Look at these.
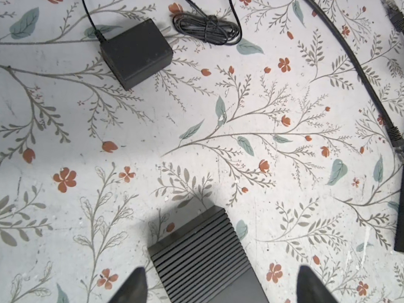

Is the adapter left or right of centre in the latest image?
left

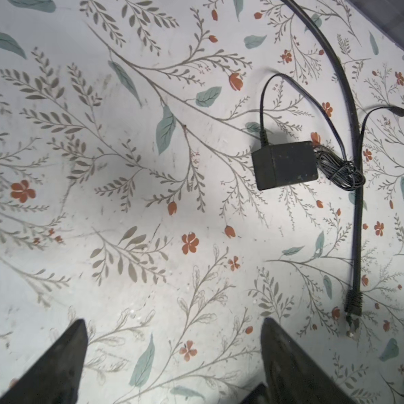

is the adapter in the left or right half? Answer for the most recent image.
right

